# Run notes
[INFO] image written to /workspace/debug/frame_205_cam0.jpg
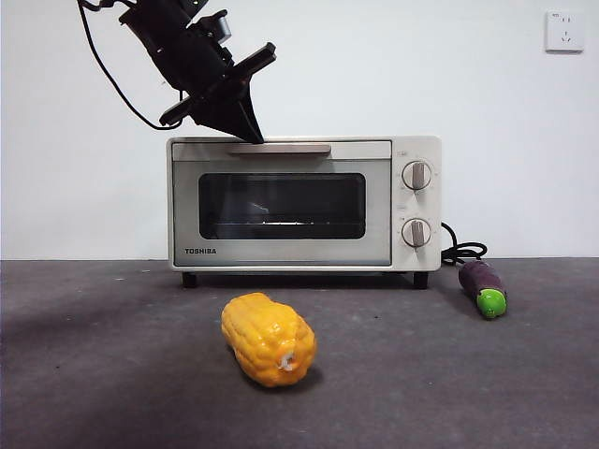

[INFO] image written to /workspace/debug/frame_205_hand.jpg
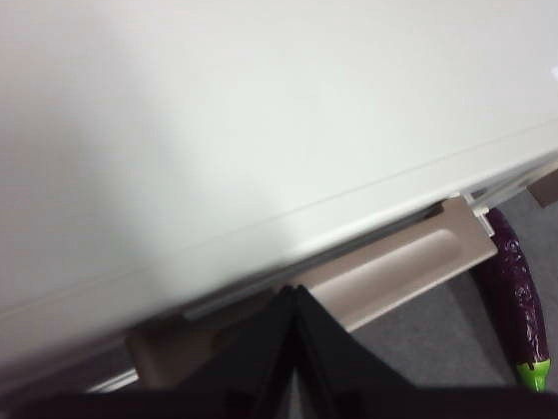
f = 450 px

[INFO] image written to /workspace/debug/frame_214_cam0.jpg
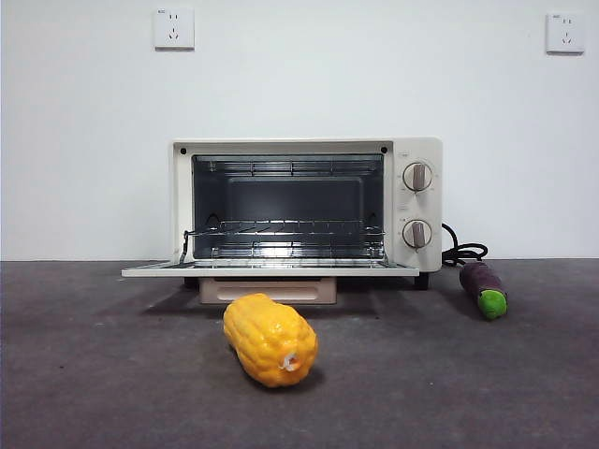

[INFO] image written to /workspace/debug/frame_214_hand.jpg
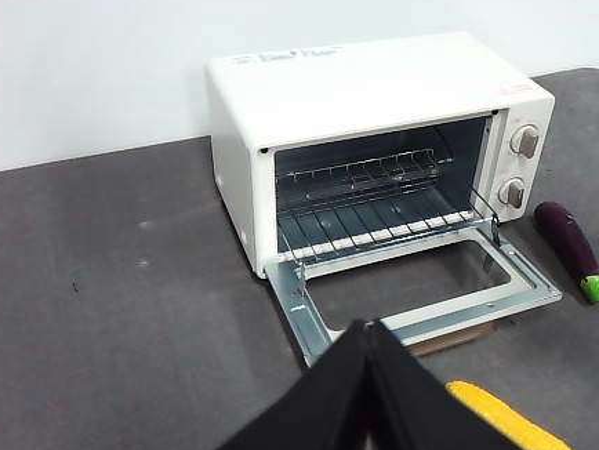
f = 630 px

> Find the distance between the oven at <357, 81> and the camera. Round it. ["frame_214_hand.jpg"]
70 cm
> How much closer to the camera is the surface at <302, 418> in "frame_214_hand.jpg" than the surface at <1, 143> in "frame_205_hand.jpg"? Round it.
3 cm
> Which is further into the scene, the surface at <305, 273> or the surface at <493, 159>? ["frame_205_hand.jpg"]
the surface at <493, 159>
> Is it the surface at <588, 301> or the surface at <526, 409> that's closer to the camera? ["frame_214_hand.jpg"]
the surface at <526, 409>
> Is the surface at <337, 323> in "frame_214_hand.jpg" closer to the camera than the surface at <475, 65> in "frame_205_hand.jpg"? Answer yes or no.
no
